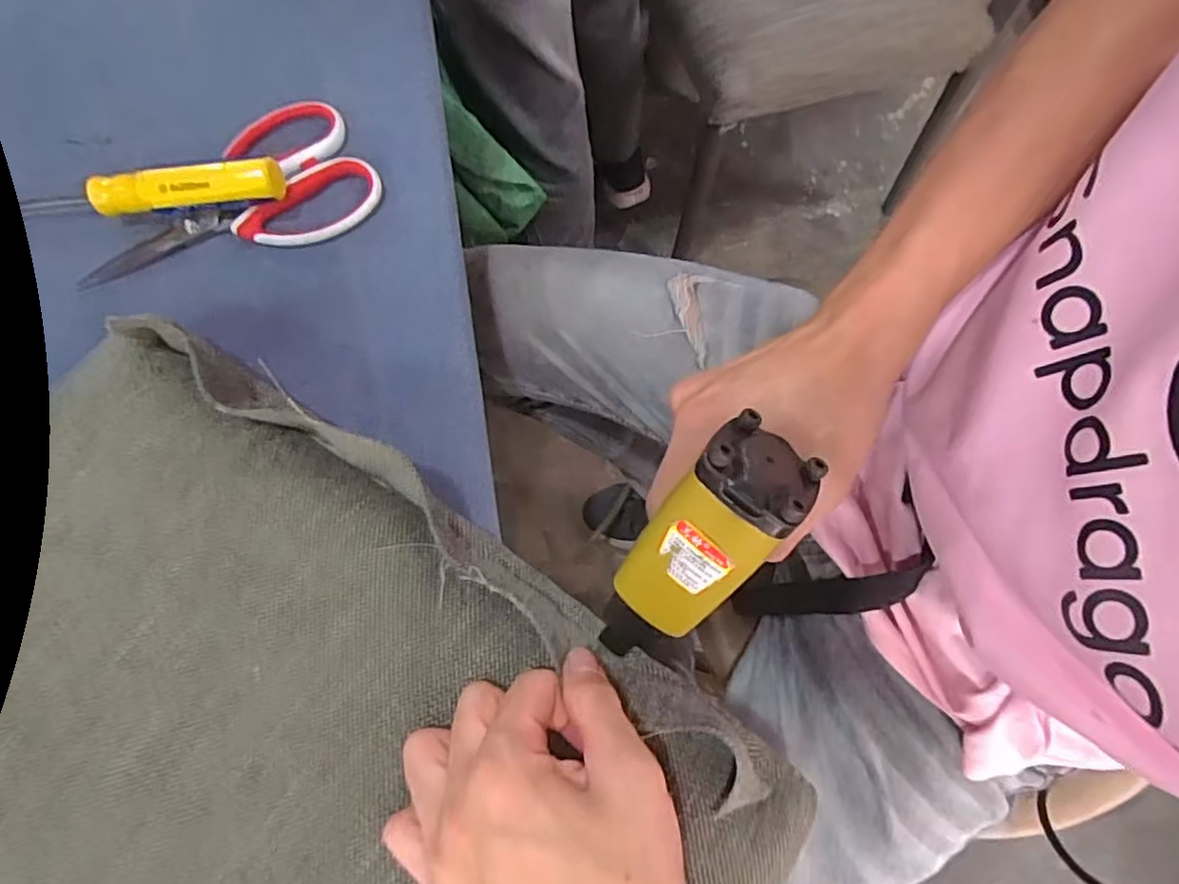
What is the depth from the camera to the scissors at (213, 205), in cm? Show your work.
Edge pixels: (80, 281), (382, 180)
Actual size parallel to the image plane ≈ 20.7 cm
Size in the image = sqrt((382 - 80)^2 + (281 - 180)^2) = 318 px
Focal length ≈ 650 px
Depth = focal length * actual size / size in the image = 650 * 20.7 / 318 = 42.3 cm
